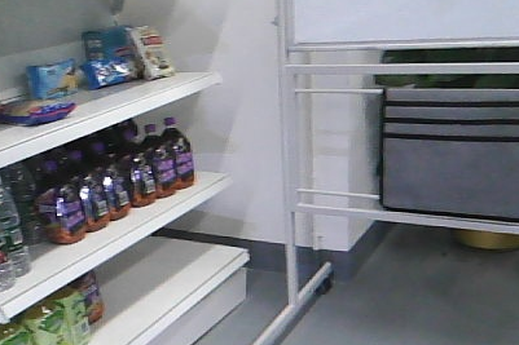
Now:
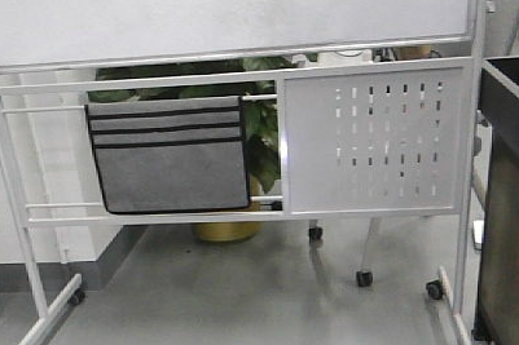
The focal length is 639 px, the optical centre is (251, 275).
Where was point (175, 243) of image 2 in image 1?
[429, 243]
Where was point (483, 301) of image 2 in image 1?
out of view
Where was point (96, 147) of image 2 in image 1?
[385, 136]
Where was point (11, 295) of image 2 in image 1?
[259, 272]
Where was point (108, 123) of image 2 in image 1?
[404, 110]
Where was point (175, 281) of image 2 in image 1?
[428, 285]
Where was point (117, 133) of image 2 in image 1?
[412, 122]
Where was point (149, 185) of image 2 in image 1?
[436, 183]
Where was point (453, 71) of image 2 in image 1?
out of view
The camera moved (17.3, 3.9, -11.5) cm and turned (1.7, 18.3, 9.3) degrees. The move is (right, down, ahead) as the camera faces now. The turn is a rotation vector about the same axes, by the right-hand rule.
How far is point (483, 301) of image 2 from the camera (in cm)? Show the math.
Match in image 1: out of view, so can't triangulate
Depth by eye ≈ 172.1 cm
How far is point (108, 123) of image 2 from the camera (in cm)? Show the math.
Match in image 1: (404, 110)
Lens distortion: small
Corrected for the turn = (404, 110) rotated by (-1.7, -18.3, -9.3) degrees = (171, 127)
Disparity in x = 171 − 108 = 63 px
Pixels from centre = 171 − 251 = -80 px
Depth = (focal length × move right − pixels from centre × move ahead) ÷ disparity = (639 × 17.3 − (-80) × (-11.5)) ÷ 63 = (11054.7 − 920) ÷ 63 = 10134.7 ÷ 63 = 160.9 cm
